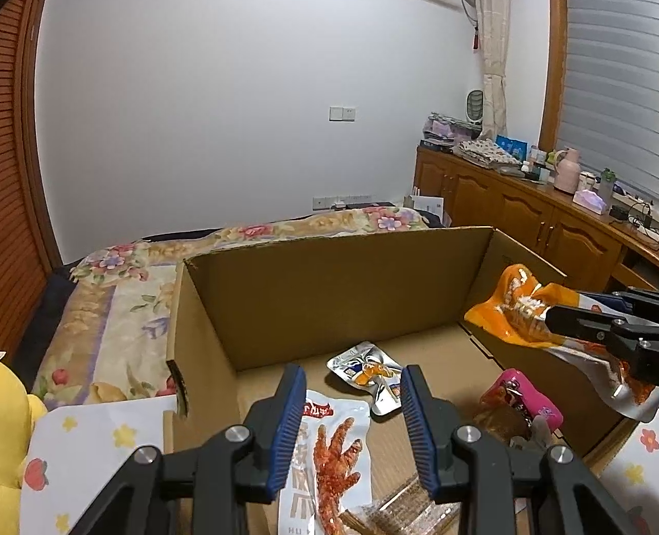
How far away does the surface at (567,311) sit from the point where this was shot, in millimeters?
147 millimeters.
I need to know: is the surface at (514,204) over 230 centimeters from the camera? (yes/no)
No.
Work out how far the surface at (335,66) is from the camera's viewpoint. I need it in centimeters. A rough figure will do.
165 centimeters.
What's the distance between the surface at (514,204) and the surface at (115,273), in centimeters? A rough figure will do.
174 centimeters.
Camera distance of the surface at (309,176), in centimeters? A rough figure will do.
197 centimeters.
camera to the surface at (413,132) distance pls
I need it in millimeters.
2032 millimeters.
